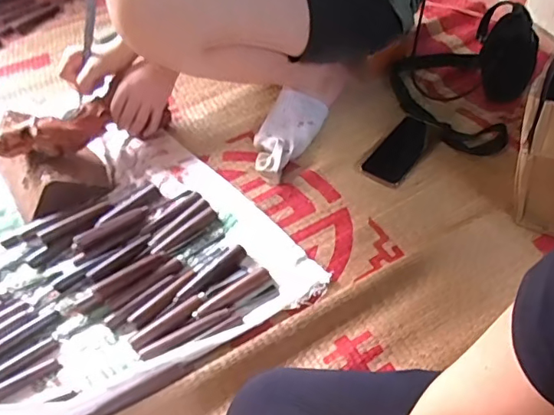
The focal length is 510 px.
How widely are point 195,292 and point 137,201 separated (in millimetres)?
196

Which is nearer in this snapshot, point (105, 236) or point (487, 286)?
point (487, 286)

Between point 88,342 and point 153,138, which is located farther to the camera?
point 153,138

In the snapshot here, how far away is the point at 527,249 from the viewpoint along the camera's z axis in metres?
0.688

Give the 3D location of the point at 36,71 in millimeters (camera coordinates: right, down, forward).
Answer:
(-453, -261, 1151)

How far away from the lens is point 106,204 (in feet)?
2.829

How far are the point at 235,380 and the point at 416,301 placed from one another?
0.255 m

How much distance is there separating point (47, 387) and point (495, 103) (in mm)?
814

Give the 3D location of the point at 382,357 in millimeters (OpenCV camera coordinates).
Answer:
(135, 192, 626)

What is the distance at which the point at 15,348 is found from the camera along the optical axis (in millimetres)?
728

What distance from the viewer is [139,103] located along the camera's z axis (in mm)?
900

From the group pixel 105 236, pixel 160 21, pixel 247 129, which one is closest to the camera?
pixel 160 21

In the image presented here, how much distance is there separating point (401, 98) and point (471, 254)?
0.361 m

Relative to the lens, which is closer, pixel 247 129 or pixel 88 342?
pixel 88 342

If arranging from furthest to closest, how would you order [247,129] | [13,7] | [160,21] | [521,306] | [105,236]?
[13,7]
[247,129]
[105,236]
[160,21]
[521,306]

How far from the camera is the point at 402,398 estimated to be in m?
0.481

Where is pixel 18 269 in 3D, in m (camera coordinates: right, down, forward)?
(-0.351, 0.092, 0.809)

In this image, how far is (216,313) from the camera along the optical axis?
0.707m

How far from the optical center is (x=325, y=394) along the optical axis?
49.5cm

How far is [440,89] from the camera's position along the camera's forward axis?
94.9cm

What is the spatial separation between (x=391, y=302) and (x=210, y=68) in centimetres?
38.5

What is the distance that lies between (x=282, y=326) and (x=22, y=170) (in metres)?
0.491

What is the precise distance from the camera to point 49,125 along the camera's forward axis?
2.825 ft
